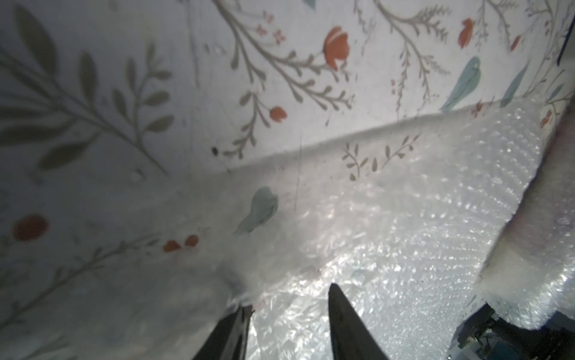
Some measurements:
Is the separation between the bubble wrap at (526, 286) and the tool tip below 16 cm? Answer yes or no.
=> no
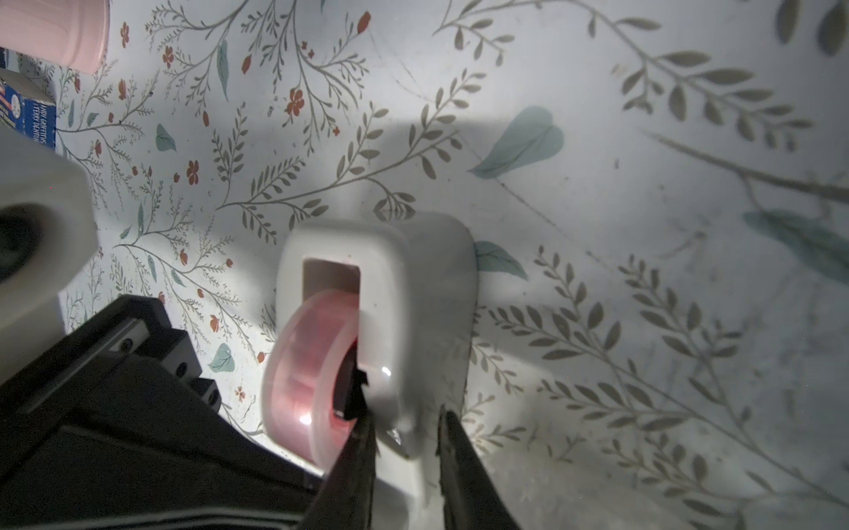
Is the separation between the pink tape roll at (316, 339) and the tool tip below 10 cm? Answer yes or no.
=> yes
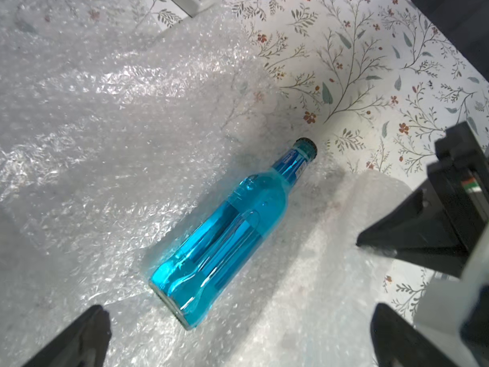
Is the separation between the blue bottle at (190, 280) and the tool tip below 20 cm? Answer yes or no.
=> yes
